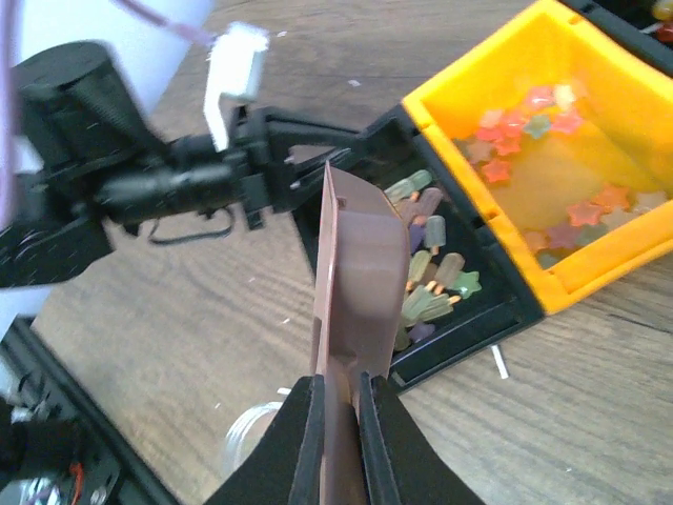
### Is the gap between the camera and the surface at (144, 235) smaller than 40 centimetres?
nope

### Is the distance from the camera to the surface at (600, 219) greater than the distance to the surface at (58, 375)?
nope

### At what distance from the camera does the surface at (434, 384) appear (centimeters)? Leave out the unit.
30.8

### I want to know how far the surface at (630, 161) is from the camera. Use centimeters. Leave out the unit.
28.8

